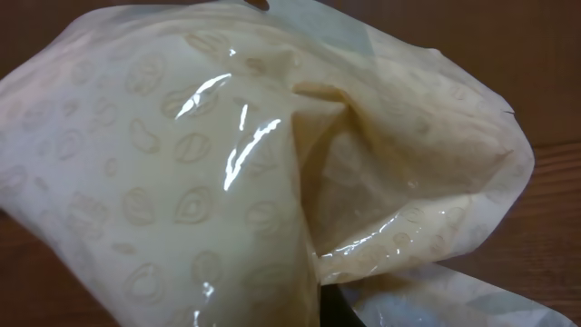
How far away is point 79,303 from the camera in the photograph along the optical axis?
0.890 feet

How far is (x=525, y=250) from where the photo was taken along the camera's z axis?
214 mm

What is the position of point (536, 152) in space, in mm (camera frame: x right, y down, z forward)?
(224, -9, 263)

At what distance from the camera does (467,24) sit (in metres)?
0.25

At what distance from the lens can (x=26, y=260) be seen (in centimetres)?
31.9

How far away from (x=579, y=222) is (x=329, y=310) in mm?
264

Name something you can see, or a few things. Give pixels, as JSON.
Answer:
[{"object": "cream plastic packet", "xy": [227, 163]}]

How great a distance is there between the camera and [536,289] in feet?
0.65

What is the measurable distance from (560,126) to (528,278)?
5.96 inches

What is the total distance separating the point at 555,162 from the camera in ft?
0.83

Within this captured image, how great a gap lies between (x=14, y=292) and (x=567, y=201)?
20.14 inches

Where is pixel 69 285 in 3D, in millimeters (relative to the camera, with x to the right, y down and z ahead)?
(-215, 122, 287)

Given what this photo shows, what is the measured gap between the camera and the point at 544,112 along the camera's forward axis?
0.863 feet

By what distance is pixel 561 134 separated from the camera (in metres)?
0.27

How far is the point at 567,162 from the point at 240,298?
319 millimetres
